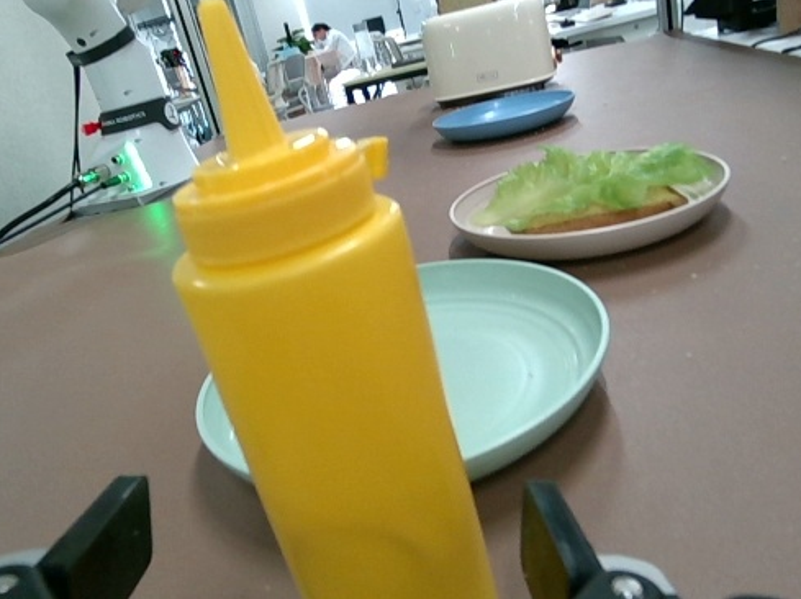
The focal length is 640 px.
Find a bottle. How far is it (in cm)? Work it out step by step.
Pixel: (348, 408)
Edge pixels: (207, 360), (423, 307)
Size in pixels = sqrt((423 - 207)^2 + (360 - 307)^2) = 222 px
Real size ≈ 4.2 cm
Depth = focal length * real size / size in pixels = 640 * 4.2 / 222 = 12.1 cm
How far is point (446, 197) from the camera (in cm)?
62.6
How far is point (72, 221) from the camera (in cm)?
99.4
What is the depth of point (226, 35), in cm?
11.1
